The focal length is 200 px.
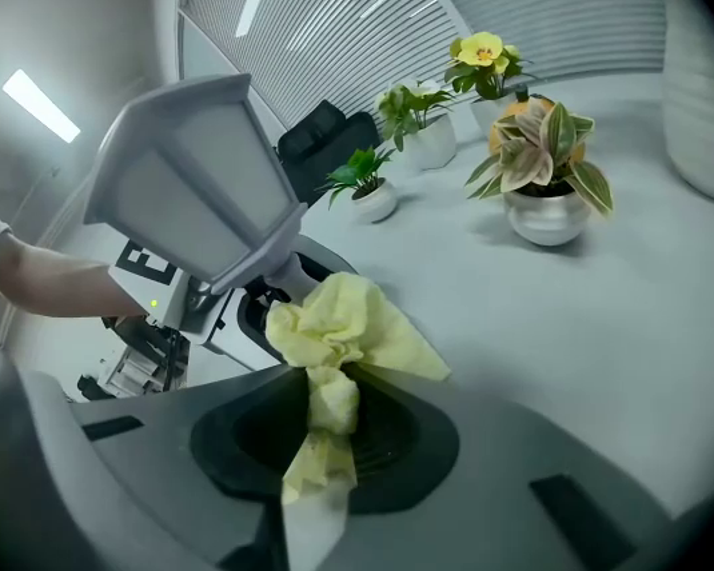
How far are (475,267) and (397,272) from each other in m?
0.07

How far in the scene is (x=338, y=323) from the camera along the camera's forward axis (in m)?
0.11

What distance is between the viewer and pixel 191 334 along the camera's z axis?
0.12 m

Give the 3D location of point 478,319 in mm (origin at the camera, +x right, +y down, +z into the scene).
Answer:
(78, 23, 124)

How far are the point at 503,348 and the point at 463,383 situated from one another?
0.03 metres

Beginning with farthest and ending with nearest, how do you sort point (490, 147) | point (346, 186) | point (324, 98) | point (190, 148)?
point (324, 98)
point (346, 186)
point (490, 147)
point (190, 148)

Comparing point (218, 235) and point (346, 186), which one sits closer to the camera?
point (218, 235)

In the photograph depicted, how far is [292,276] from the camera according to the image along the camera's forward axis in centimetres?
10.2

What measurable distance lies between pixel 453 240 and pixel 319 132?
92.0 centimetres

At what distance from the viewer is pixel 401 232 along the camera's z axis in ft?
0.75

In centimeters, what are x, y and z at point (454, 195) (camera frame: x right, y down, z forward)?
(11.8, -10.3, 21.7)

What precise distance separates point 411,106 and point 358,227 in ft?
0.63

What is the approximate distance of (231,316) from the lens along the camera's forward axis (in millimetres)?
132

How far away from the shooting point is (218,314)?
0.13 metres

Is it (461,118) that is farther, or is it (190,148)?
(461,118)

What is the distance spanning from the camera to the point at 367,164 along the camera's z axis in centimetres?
20.9

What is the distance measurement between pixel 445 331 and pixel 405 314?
0.04 m

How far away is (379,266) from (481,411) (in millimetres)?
152

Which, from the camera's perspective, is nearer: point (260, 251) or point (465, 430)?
point (260, 251)

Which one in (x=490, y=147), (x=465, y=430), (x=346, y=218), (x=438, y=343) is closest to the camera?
(x=465, y=430)

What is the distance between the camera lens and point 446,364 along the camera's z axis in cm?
12.1

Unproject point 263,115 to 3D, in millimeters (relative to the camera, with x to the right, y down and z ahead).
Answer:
(-607, -1158, 991)

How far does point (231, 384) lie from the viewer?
2.66 inches
